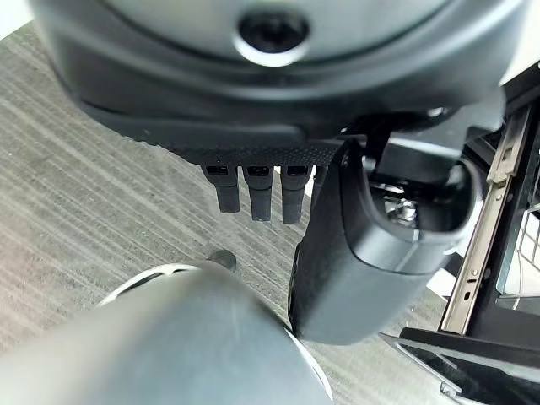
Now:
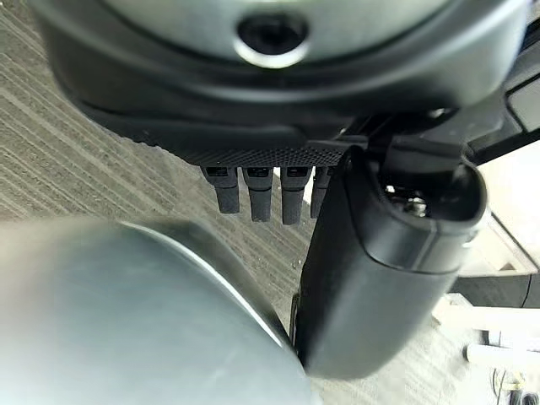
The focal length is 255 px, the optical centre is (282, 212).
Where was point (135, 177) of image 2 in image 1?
[177, 212]
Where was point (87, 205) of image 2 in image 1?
[137, 241]
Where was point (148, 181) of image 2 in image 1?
[188, 215]
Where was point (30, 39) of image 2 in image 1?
hidden
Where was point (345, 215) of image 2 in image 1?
on the gripper
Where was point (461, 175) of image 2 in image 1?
on the gripper
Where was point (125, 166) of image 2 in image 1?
[168, 202]
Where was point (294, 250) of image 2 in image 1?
hidden
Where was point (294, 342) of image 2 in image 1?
on the gripper
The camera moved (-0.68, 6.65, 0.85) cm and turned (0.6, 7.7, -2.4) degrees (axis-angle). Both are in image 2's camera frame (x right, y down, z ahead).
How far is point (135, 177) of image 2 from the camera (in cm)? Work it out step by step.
Match in image 1: (177, 212)
Lens distortion: small
With the camera's turn undone = (177, 212) rotated by (-0.6, -7.7, 2.4) degrees = (134, 209)
Parallax in y = 209 − 177 = 32 px
Pixels from centre = 209 − 212 = -3 px
Depth = (focal length × move down − pixels from centre × move ahead) ÷ parallax = (255 × 6.65 − (-3) × 0.85) ÷ 32 = (1695.75 − (-2.55)) ÷ 32 = 1698.3 ÷ 32 = 53.1 cm
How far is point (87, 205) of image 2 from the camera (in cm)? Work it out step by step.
Match in image 1: (137, 241)
Lens distortion: small
With the camera's turn undone = (137, 241) rotated by (-0.6, -7.7, 2.4) degrees = (86, 239)
Parallax in y = 239 − 205 = 34 px
Pixels from centre = 239 − 212 = 27 px
Depth = (focal length × move down − pixels from centre × move ahead) ÷ parallax = (255 × 6.65 − 27 × 0.85) ÷ 34 = (1695.75 − 22.95) ÷ 34 = 1672.8 ÷ 34 = 49.2 cm
